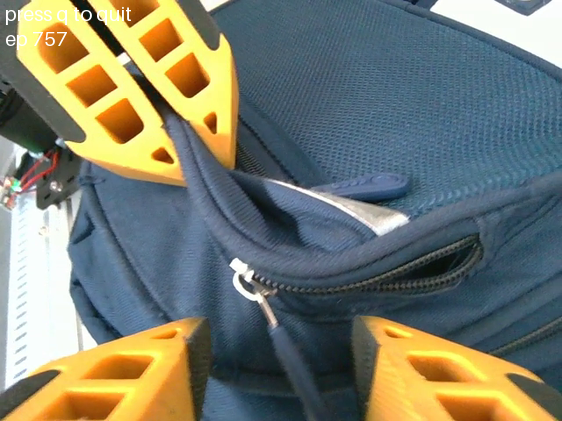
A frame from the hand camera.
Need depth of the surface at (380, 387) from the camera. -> 7.5 cm.
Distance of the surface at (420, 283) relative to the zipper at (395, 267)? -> 1.1 cm.
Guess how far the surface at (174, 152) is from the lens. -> 10.3 cm.
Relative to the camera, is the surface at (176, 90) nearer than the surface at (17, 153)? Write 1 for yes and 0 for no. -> 1
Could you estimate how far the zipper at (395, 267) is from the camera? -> 9.1 cm.
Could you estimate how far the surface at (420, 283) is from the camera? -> 9.6 cm.
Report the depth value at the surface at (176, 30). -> 10.3 cm.
